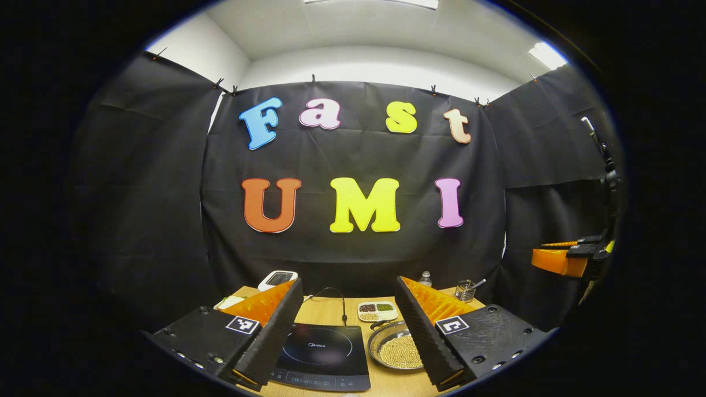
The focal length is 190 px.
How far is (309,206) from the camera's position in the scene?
85.6cm

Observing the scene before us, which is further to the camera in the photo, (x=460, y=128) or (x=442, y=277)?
(x=460, y=128)

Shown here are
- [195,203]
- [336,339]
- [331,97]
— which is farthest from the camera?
[331,97]

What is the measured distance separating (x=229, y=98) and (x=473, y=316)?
1.507 metres

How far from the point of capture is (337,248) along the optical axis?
0.838 metres

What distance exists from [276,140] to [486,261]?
1.404m

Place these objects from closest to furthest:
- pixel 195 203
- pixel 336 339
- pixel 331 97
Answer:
pixel 336 339 < pixel 195 203 < pixel 331 97

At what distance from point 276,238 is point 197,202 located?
533 mm

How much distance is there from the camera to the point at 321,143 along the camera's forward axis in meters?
0.905

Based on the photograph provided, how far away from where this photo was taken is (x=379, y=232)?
0.865m

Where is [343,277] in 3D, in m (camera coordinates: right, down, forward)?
(-0.045, 0.429, 0.812)

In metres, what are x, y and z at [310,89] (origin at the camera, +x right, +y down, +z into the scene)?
(-0.259, -0.759, 0.930)

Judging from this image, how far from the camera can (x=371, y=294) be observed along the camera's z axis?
0.813m

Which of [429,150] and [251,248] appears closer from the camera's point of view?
[251,248]

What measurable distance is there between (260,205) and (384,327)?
0.799 meters

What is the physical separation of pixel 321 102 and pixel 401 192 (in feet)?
2.404

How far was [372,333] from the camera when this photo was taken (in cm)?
46.5

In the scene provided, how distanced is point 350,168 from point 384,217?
1.069 feet

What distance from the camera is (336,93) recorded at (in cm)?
93.7

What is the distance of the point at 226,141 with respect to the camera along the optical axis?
852 millimetres

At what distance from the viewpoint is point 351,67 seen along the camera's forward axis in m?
0.989

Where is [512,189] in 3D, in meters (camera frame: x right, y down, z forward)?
(0.943, -0.067, 0.792)
